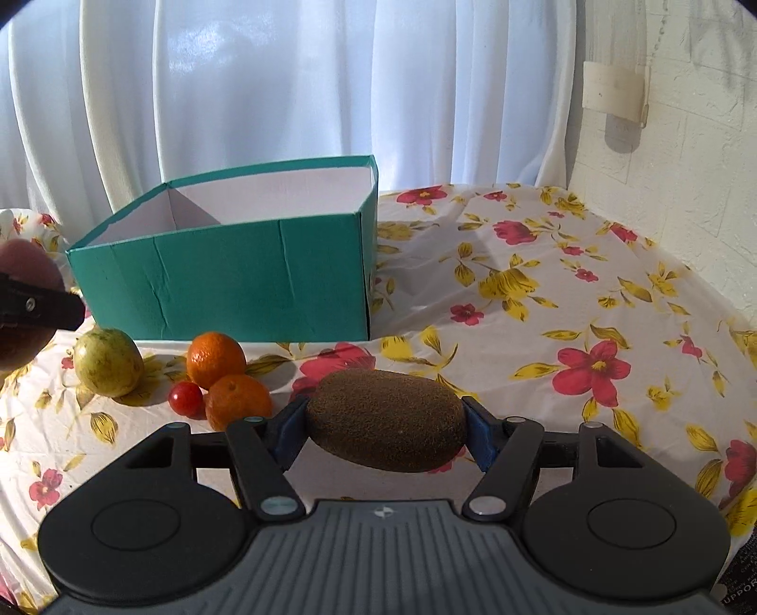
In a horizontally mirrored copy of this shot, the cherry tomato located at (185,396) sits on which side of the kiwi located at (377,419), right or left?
right

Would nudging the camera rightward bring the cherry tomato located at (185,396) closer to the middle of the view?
no

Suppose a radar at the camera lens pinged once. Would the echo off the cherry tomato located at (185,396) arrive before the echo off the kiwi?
no

